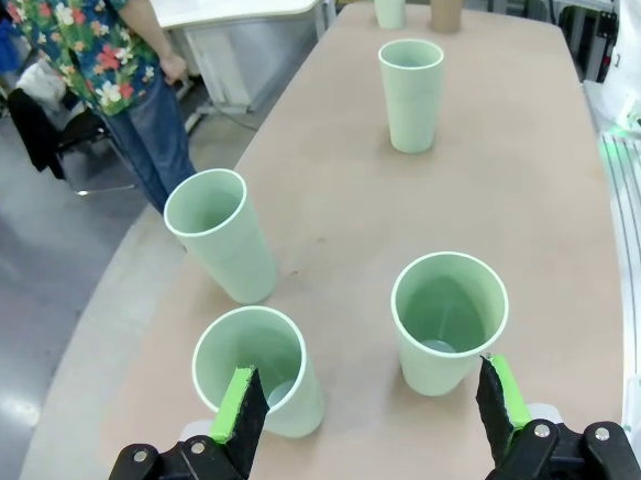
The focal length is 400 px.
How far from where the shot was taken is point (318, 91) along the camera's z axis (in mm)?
752

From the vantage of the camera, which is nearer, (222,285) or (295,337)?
(295,337)

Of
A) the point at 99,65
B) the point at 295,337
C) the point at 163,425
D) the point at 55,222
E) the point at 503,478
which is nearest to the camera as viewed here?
the point at 503,478

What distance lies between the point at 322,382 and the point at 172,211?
0.802ft

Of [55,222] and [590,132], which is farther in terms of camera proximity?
[55,222]

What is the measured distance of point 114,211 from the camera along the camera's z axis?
206.0 centimetres

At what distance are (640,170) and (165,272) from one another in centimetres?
180.2

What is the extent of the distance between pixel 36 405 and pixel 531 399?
6.486ft

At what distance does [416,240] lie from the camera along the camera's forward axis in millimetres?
511

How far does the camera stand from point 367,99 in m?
0.711

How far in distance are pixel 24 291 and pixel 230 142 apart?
1500 mm

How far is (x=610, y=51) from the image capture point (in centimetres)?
157.3

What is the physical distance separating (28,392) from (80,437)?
17.90 inches

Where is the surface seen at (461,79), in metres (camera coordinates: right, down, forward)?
(0.275, -0.320, 0.713)

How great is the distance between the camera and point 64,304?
1.736 meters

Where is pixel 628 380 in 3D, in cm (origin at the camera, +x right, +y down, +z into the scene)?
(47.6, 21.3, 45.7)

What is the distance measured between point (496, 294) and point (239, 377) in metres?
0.229

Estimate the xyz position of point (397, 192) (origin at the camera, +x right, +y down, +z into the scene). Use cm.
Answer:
(11.0, -6.8, 56.3)

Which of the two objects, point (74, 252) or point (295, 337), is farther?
point (74, 252)

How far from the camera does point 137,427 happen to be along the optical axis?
0.415 metres

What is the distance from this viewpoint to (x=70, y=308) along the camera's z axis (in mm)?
1715

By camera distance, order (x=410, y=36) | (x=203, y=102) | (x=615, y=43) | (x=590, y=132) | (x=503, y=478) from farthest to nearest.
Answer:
(x=203, y=102), (x=615, y=43), (x=410, y=36), (x=590, y=132), (x=503, y=478)

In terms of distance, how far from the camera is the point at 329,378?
42.3 centimetres
